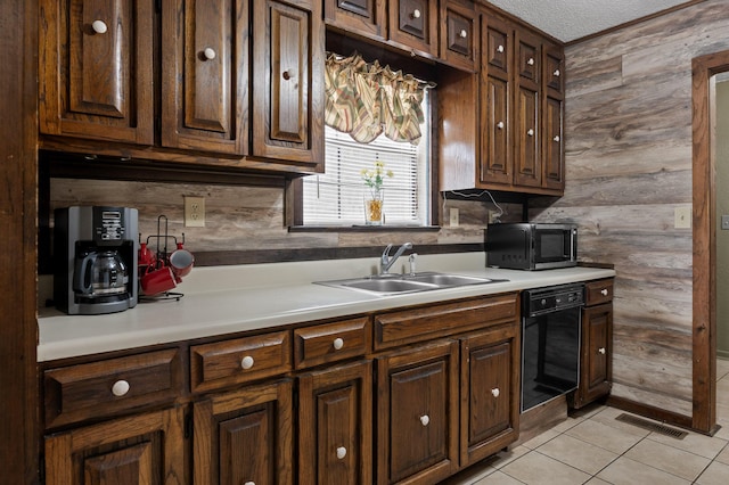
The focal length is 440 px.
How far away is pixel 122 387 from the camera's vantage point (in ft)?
3.55

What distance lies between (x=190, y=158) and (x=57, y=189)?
476 mm

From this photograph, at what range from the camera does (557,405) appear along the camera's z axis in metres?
2.54

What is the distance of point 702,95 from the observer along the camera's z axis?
98.0 inches

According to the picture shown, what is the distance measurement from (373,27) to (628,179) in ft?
6.28

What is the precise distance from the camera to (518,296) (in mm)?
2174

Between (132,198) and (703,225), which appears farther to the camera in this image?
(703,225)

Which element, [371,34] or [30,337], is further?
[371,34]

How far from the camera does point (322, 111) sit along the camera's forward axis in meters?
1.81

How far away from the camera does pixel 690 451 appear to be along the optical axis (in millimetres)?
2273

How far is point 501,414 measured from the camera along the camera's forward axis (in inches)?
82.9

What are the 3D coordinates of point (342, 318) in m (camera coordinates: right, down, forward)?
(-0.08, 0.26, 1.53)

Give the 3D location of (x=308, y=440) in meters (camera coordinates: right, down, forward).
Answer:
(-0.18, 0.64, 1.43)

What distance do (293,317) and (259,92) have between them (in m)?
0.84

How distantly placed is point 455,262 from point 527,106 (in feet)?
3.60

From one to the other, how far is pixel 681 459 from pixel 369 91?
8.13 feet

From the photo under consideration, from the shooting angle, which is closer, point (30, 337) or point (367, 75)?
point (30, 337)

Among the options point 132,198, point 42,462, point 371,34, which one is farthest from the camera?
point 371,34

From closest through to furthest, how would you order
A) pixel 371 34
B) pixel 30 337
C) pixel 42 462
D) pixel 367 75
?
pixel 30 337 < pixel 42 462 < pixel 371 34 < pixel 367 75

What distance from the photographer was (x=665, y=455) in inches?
87.7

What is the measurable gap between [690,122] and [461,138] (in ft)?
4.32

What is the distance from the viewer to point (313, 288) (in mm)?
1918

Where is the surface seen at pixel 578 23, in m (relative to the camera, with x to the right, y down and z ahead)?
(1.34, -1.38, 2.76)
